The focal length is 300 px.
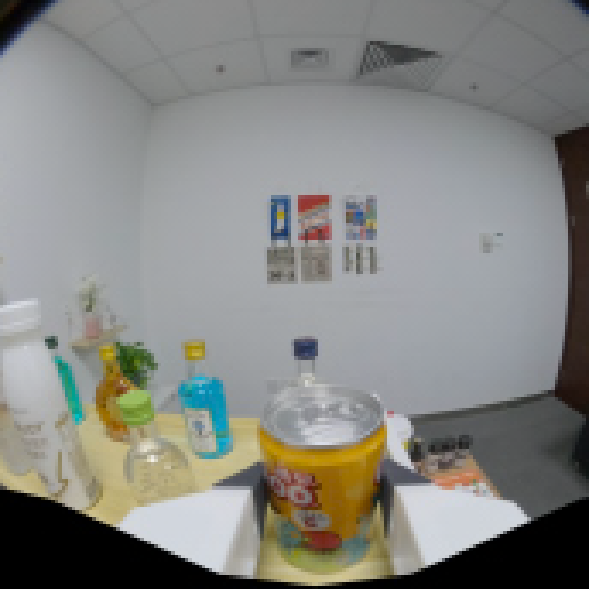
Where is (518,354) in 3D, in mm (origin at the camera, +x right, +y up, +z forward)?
(1842, -463, 1923)

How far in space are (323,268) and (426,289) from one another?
71.7 cm

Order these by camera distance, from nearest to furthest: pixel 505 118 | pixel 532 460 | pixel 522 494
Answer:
pixel 522 494 < pixel 532 460 < pixel 505 118

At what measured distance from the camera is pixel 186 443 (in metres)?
0.240

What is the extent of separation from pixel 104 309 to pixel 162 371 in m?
0.745

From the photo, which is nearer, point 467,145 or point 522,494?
point 522,494

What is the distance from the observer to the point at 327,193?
6.099ft

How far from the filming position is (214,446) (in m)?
0.214

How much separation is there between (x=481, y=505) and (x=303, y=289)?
186.5 cm

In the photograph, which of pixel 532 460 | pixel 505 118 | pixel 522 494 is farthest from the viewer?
pixel 505 118

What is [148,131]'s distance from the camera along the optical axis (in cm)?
184.0

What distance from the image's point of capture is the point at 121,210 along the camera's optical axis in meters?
1.653

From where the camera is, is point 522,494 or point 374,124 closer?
point 522,494

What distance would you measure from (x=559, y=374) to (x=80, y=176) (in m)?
3.980

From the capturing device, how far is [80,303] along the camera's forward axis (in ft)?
4.199

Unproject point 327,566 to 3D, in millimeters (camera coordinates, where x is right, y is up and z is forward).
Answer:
(12, -126, 94)

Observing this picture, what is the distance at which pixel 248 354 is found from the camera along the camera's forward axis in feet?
6.463

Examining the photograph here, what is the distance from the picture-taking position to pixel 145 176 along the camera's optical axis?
1.873 m

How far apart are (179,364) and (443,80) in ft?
9.192

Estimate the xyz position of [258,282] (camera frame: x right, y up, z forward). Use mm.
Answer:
(-233, 79, 1924)

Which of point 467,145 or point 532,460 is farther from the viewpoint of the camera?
point 467,145

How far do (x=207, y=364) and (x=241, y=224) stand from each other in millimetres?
979

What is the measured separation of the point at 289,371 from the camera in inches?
77.79
